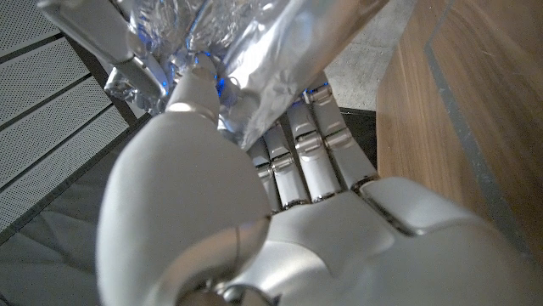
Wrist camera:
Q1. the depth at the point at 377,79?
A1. 0.701 m.

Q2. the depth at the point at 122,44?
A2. 0.092 m.

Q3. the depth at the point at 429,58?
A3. 0.384 m.

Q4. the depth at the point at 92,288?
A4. 0.378 m.

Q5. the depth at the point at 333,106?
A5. 0.106 m.

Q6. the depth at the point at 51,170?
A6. 0.990 m.

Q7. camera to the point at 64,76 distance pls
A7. 1.016 m.

